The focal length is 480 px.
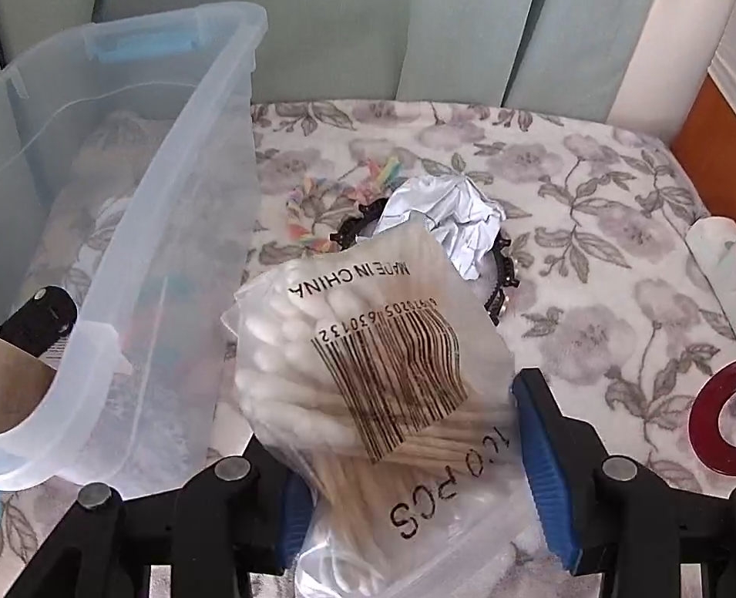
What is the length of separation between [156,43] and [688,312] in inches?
17.73

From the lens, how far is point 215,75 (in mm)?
203

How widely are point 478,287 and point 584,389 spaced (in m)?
0.103

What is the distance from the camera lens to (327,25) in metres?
0.368

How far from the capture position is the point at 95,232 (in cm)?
36.3

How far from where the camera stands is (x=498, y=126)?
0.440 metres

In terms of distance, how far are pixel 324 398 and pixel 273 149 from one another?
37.0 cm

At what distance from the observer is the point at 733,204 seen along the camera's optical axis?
34.1 centimetres

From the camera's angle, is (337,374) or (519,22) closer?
(337,374)

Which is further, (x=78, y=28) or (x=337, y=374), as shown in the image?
(x=78, y=28)

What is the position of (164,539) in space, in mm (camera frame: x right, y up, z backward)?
(-37, -43, -70)

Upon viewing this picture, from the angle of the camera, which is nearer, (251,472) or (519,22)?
(251,472)

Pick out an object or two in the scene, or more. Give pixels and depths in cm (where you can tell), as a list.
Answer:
- floral blanket (615,284): 32.5 cm
- black hair accessory (500,279): 32.0 cm
- pastel braided tie (339,195)

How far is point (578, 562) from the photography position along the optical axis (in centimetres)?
6.5

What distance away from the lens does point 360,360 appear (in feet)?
0.331

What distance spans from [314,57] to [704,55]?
418 millimetres

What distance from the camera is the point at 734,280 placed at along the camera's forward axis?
28.0 cm

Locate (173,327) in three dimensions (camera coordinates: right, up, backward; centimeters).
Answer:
(-9.1, -1.4, -20.6)
